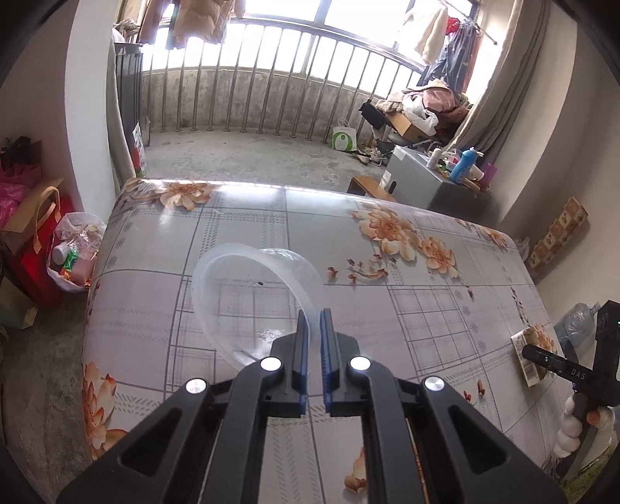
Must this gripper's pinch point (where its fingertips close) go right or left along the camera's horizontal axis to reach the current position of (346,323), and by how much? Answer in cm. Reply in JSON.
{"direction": "right", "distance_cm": 3.2}

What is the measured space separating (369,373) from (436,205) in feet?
3.55

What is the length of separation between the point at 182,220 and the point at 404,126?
1540 millimetres

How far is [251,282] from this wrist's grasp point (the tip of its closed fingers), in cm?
8.8

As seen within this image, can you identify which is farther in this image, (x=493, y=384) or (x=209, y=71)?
(x=209, y=71)

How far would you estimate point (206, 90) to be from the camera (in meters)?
1.48

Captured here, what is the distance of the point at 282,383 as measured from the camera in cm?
6.8

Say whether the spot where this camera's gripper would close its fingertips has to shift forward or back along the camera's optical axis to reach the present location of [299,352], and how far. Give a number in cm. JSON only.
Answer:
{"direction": "back", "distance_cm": 4.7}

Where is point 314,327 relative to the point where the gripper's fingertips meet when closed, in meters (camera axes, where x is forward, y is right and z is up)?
(-0.020, 0.002, 0.003)

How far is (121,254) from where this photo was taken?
0.18 meters

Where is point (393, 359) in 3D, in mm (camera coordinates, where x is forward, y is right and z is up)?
(185, 72, -86)

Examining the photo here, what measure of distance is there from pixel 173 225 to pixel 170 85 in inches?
82.02

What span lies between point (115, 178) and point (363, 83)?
2.01 m

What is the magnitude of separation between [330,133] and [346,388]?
7.544 feet

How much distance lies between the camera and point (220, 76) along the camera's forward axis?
4.640ft

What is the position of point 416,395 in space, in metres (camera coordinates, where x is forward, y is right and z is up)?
(0.062, 0.034, -0.043)

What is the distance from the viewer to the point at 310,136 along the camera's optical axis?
6.554 ft

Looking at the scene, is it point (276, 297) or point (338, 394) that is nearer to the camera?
point (338, 394)

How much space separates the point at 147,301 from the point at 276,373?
0.495 ft

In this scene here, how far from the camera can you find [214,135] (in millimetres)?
1668

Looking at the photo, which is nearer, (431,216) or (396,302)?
(396,302)

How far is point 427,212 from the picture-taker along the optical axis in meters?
0.37

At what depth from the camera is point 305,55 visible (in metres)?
1.41

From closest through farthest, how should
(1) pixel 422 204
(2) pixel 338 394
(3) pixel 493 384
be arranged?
(2) pixel 338 394, (3) pixel 493 384, (1) pixel 422 204

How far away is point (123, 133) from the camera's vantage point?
72.4 centimetres

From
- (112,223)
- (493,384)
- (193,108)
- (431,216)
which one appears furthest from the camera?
(193,108)
